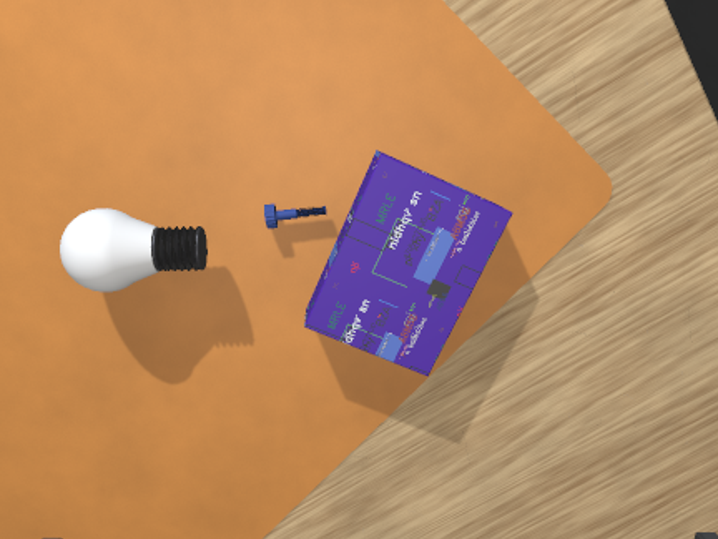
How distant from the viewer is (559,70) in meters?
0.349

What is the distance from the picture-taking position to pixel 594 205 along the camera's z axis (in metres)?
0.369

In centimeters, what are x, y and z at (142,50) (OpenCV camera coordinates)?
(-12.1, -12.2, 33.3)

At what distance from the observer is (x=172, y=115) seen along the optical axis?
0.342 metres

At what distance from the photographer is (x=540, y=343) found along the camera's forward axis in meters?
0.392

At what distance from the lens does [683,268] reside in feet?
1.258

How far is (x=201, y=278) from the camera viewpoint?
0.367 m

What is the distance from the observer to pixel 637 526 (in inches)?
17.03

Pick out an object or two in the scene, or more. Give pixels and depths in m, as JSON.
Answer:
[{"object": "bolt", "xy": [288, 213], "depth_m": 0.350}, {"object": "box", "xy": [404, 263], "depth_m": 0.337}, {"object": "bulb", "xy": [127, 250], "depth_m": 0.319}]

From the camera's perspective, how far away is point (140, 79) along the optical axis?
33.6 centimetres

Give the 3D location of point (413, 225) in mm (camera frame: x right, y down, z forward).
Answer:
(30, -24, 331)
